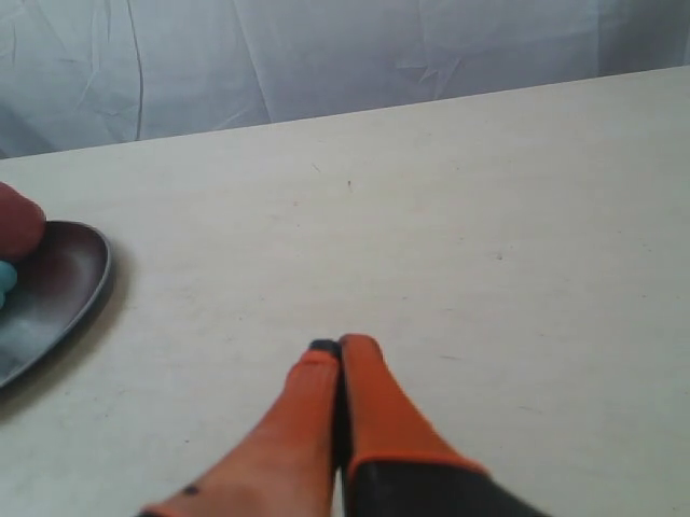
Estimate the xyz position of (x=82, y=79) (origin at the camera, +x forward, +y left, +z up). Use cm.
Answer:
(83.3, 40.6, 24.6)

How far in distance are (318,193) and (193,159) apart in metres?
0.204

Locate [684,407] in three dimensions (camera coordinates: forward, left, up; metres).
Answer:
(0.278, -0.177, -0.089)

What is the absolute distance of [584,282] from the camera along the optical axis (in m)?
0.362

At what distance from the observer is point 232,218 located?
1.693 feet

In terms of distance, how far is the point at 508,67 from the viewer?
739 mm

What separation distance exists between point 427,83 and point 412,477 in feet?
2.464

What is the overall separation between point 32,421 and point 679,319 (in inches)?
16.25

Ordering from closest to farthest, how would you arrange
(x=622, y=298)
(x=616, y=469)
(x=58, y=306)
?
(x=616, y=469) → (x=622, y=298) → (x=58, y=306)

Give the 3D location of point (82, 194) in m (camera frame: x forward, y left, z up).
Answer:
(0.618, 0.302, 0.049)

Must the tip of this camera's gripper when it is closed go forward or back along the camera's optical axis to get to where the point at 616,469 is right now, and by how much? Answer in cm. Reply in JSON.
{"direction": "forward", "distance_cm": 13.9}

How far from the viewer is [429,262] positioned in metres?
0.409

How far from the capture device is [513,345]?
330 mm

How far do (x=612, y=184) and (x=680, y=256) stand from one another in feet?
0.326

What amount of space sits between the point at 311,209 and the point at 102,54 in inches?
20.26

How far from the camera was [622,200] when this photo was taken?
0.429 metres

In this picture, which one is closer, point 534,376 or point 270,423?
point 270,423

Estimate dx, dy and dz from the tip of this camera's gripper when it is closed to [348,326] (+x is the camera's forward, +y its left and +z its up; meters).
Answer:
(0.247, -0.004, -0.030)

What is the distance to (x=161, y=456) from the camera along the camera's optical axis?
0.311m

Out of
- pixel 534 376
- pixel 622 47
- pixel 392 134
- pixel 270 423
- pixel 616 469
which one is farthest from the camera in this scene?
pixel 622 47

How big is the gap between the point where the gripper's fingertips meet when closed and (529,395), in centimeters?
21.6

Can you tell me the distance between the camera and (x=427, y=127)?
1.969 ft

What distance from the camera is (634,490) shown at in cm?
25.0

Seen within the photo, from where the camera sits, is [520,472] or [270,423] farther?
[520,472]

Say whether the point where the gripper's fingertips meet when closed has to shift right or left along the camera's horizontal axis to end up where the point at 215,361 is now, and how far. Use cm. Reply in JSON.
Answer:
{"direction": "left", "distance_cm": 8.7}

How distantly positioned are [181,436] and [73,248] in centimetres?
26.7
